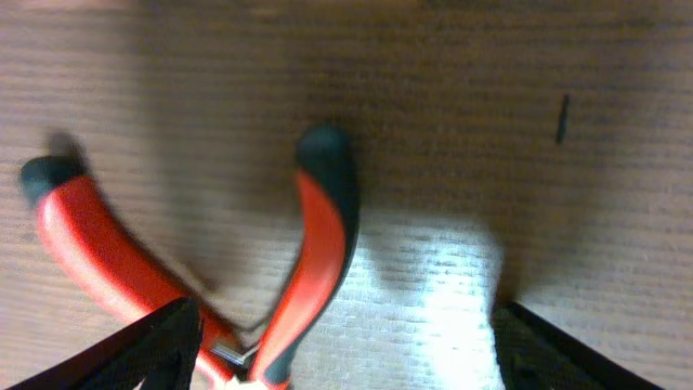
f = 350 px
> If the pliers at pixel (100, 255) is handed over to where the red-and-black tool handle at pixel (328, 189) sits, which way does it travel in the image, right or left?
Right.
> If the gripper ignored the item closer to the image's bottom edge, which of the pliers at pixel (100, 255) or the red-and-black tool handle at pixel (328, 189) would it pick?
The red-and-black tool handle.
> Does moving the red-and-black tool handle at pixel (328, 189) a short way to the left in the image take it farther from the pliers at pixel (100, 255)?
No.
